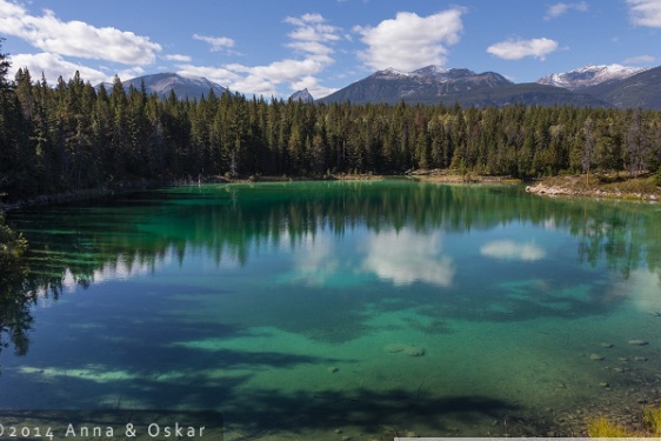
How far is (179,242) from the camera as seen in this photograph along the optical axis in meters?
33.8

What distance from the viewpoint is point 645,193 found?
201 feet

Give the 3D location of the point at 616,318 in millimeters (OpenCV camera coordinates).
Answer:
(11803, 4026, 18591)

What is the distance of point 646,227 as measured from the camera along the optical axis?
40499 millimetres

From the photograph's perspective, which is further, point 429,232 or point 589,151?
point 589,151

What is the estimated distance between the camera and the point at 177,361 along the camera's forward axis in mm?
13994

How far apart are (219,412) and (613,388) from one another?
35.4 feet

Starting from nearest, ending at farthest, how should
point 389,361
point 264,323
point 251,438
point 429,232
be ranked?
point 251,438 → point 389,361 → point 264,323 → point 429,232

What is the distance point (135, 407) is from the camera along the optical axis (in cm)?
1127

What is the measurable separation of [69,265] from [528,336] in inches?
995

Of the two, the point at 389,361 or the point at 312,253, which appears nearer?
the point at 389,361

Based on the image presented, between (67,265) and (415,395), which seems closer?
(415,395)

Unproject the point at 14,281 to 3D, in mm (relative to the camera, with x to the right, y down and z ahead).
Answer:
(-16333, 3165, 22972)

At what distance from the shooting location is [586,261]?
29.2m

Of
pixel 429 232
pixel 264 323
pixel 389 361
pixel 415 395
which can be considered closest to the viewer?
pixel 415 395

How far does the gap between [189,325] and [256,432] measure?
798 centimetres

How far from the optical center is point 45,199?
5405cm

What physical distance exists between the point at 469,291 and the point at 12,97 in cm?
5857

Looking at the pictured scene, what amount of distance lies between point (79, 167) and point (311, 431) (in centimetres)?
6811

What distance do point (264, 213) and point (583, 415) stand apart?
1658 inches

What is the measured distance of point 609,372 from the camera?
13.7m

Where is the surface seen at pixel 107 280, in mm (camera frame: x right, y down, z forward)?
(-11840, 3188, 23646)

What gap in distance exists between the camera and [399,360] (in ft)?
47.2
